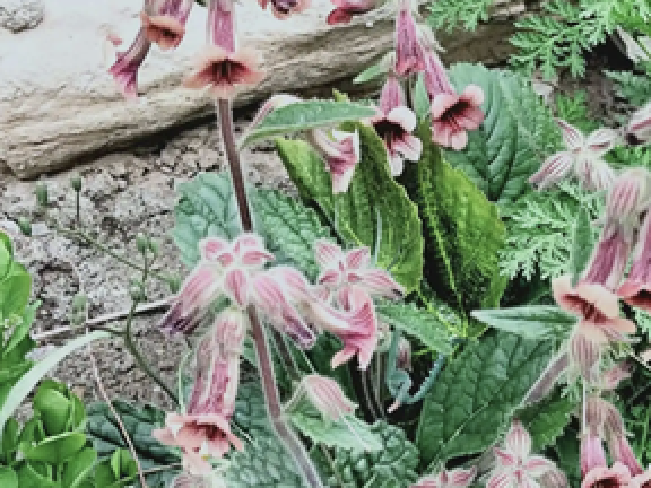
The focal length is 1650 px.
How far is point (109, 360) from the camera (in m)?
0.66
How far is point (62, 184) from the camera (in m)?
0.66
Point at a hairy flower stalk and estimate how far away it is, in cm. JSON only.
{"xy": [412, 57], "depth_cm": 55.9}
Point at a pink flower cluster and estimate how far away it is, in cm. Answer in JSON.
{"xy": [283, 312], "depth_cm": 48.2}
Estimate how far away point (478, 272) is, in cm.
62.5
